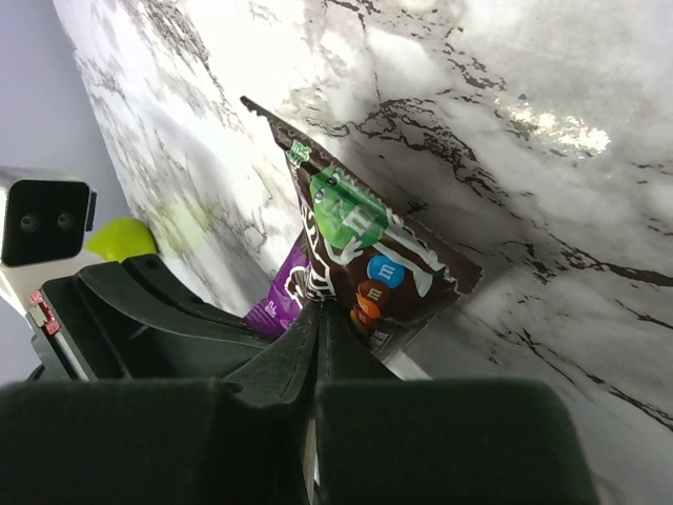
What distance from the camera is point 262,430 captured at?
0.05 meters

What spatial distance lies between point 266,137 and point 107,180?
482mm

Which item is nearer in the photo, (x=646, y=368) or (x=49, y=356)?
(x=646, y=368)

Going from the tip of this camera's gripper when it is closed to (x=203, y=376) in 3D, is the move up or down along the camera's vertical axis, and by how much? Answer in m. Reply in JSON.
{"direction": "down", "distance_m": 0.035}

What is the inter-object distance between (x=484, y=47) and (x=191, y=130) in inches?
7.18

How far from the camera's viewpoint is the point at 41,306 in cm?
17.6

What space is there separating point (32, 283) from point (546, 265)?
8.39 inches

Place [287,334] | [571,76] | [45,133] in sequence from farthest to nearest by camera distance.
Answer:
[45,133]
[287,334]
[571,76]

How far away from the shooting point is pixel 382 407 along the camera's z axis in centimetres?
3.1

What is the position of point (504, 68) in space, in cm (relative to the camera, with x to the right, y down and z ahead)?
(3.0, -3.3, 7.3)

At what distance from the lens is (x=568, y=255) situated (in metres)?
0.08

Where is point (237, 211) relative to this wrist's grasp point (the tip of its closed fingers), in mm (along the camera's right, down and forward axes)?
(-47, -42, 67)

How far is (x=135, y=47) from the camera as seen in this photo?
24.4 centimetres

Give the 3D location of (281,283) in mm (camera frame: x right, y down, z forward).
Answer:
(-23, 11, 163)

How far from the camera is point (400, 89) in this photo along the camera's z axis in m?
0.10

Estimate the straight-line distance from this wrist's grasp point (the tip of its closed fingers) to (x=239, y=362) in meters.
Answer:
0.06

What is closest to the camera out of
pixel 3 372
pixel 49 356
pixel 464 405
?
pixel 464 405

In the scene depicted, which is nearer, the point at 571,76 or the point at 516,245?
the point at 571,76

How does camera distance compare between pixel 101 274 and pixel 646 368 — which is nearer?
pixel 646 368

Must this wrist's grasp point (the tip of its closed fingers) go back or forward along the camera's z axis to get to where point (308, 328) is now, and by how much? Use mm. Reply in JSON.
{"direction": "back", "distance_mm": 38}

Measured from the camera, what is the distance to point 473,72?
0.08 m

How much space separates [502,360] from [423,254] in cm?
3.5

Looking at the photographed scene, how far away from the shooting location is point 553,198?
0.248ft

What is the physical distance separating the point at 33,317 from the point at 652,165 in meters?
0.22

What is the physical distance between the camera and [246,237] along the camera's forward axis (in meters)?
0.22

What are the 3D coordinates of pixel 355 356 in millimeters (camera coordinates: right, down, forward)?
(4, 22, 91)

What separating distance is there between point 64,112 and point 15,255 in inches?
14.69
